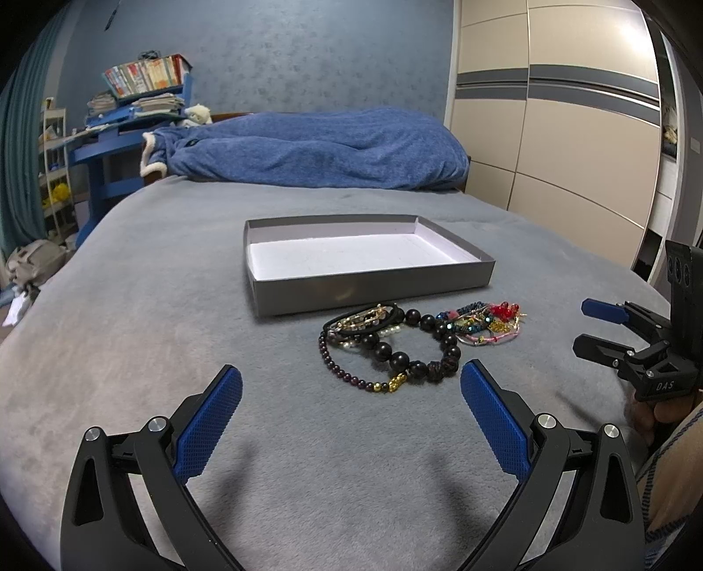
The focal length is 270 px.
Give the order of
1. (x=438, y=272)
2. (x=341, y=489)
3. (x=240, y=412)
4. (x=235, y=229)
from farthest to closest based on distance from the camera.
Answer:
(x=235, y=229), (x=438, y=272), (x=240, y=412), (x=341, y=489)

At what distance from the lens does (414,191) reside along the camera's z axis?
102.6 centimetres

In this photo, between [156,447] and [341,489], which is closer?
[156,447]

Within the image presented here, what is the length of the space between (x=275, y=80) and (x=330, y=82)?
375 mm

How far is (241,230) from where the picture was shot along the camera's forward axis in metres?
0.430

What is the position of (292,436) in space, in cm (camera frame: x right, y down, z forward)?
(-3.4, 8.3, 13.6)

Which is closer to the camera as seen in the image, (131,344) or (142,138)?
(131,344)

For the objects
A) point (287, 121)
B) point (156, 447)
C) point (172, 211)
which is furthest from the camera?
point (287, 121)

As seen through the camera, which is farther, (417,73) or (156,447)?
(417,73)

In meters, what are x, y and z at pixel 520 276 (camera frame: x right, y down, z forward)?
(0.272, -0.021, 0.377)

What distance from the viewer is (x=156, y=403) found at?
0.437 feet

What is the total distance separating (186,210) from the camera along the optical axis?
524mm

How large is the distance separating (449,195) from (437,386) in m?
1.035

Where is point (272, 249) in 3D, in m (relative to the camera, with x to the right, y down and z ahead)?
(-0.109, -0.056, 0.358)

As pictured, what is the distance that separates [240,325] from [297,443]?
122mm

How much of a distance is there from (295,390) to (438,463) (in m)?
0.101

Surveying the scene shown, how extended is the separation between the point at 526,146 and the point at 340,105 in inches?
49.57

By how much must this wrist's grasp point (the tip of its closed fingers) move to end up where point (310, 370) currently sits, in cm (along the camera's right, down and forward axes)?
(-2.9, 2.2, 5.5)

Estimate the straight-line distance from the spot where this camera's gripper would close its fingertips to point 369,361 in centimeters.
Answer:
7.2

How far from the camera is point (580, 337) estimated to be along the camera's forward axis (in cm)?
14.4

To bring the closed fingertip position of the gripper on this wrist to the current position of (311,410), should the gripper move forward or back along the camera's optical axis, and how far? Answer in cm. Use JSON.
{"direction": "forward", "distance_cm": 2.4}

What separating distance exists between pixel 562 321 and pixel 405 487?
0.295m

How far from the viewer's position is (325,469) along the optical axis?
4.72 inches

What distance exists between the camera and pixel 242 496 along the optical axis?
98 millimetres

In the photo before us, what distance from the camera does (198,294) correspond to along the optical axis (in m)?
0.250

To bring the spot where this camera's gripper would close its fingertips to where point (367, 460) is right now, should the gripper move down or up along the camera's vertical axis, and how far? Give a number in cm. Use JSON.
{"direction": "down", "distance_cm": 5.8}

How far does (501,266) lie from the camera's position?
403 millimetres
